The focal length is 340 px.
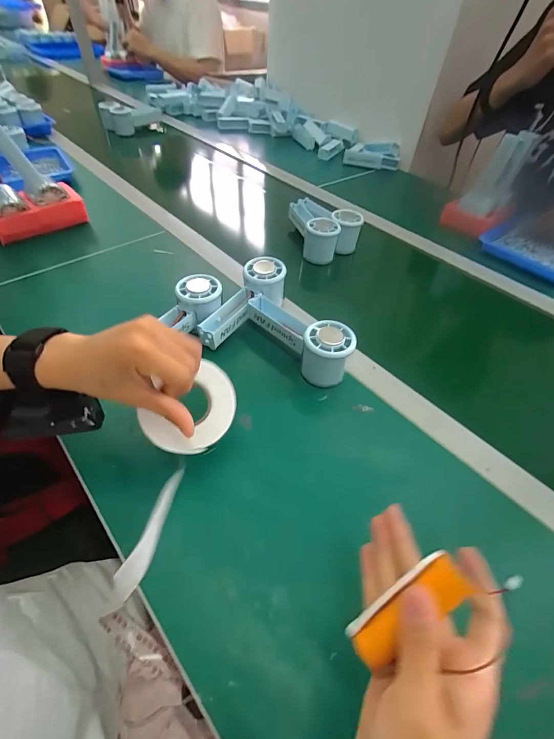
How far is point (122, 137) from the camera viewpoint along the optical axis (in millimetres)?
986

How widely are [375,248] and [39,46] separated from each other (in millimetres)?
2045

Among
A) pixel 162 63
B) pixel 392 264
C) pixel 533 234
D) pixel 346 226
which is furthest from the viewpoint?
pixel 162 63

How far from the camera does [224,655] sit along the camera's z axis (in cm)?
23.8

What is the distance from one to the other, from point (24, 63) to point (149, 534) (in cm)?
241.8

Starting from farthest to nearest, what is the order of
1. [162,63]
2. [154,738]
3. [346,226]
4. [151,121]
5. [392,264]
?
1. [162,63]
2. [151,121]
3. [392,264]
4. [346,226]
5. [154,738]

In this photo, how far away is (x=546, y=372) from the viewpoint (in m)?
0.883

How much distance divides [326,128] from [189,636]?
1.163m

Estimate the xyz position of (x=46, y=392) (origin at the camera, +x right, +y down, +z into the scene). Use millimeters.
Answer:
(-187, 19, 275)

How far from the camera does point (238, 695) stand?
226 millimetres

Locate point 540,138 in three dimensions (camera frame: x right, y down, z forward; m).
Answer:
(0.578, -0.506, 0.741)

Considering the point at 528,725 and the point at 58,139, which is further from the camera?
the point at 58,139

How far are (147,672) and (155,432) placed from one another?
0.251m

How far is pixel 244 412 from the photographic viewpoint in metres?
0.379

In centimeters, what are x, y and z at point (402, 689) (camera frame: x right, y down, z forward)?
(5.9, 15.0, 15.9)

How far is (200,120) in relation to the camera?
1.102 meters

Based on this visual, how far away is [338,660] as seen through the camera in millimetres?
239

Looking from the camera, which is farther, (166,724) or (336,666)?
(166,724)

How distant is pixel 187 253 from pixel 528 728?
2.116 feet

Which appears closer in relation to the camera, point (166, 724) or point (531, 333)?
point (166, 724)

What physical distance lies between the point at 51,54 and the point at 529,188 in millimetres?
2118

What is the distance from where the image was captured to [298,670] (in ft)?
0.775

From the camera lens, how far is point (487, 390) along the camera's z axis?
97.5 centimetres
